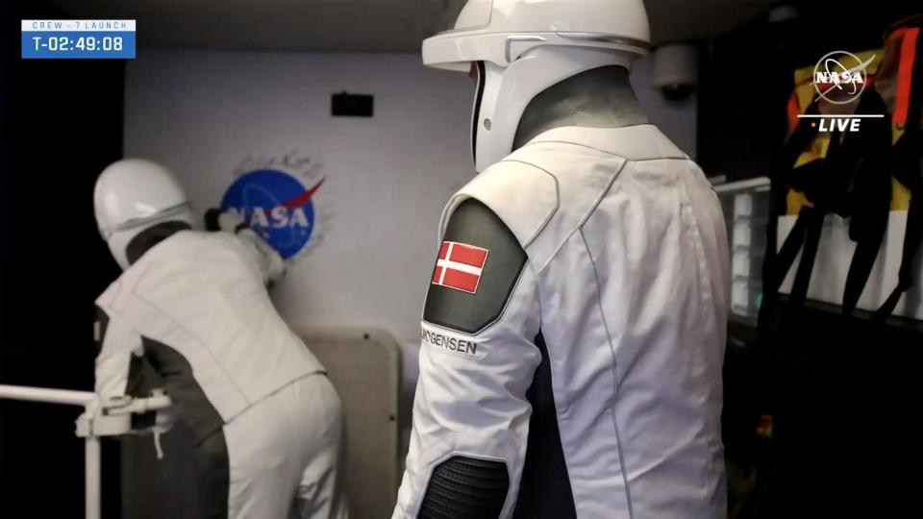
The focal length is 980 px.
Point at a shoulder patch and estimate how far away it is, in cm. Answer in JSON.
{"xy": [473, 270], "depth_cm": 176.8}
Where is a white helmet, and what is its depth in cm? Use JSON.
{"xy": [137, 203], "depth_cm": 281.5}
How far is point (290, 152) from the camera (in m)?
3.353
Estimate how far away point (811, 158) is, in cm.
225.2
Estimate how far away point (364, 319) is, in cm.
337.7
